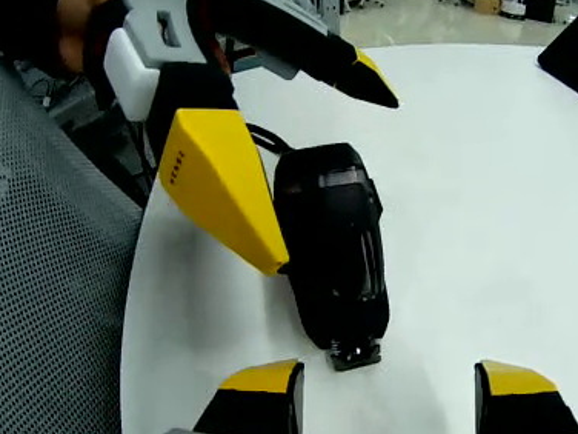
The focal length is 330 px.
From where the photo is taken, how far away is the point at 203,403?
161mm

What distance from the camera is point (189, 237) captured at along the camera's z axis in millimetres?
250

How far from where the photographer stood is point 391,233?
213 millimetres

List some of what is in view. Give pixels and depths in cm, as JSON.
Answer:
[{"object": "small hook", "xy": [354, 359], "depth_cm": 15.1}, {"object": "electric hair clipper", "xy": [337, 237], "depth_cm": 12.9}]

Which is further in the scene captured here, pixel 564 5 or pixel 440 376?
pixel 564 5

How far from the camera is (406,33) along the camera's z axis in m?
2.627

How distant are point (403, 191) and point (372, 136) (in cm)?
8.0

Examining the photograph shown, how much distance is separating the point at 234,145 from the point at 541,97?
0.415 metres

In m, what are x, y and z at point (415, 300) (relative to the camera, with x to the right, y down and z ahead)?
(0.072, 0.050, 0.176)

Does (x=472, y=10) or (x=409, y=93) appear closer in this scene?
(x=409, y=93)

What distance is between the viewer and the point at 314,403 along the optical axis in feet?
0.492

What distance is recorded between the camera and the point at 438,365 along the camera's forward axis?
146 millimetres

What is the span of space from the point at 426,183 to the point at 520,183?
0.270 feet

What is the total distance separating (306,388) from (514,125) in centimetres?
31.6

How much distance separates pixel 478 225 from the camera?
20.0cm

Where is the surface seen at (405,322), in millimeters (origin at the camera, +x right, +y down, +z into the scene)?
(63, 60, 168)

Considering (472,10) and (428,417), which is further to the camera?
(472,10)

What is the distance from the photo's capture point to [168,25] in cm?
9.8
